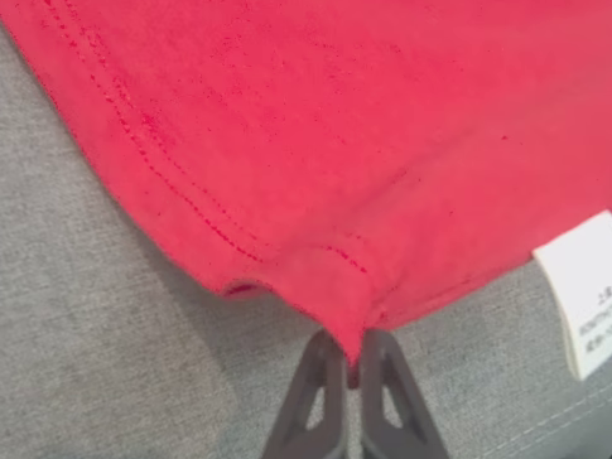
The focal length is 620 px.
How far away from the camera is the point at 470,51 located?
197 mm

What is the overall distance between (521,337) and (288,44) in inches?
4.53

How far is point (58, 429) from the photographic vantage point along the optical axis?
143 millimetres

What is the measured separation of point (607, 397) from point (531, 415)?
1.44 inches

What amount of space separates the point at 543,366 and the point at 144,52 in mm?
152

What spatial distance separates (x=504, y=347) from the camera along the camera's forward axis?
0.632ft

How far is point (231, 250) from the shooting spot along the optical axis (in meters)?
0.153

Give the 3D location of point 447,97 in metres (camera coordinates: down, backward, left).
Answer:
(-0.039, -0.189, -0.043)

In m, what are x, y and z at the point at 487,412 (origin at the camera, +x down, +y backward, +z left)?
(0.057, -0.188, -0.056)

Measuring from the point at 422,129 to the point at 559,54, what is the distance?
0.215 ft

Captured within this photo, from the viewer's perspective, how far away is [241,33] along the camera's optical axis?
0.173m

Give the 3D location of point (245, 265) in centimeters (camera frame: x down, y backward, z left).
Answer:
(0.9, -15.1, 1.4)

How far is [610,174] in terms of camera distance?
0.164 m

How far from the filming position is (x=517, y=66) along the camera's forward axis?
0.201m

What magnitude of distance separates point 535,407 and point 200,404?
10.9 centimetres

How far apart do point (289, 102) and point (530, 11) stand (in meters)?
0.101

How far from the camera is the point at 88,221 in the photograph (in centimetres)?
15.3

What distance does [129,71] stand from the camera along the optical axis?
0.530 feet
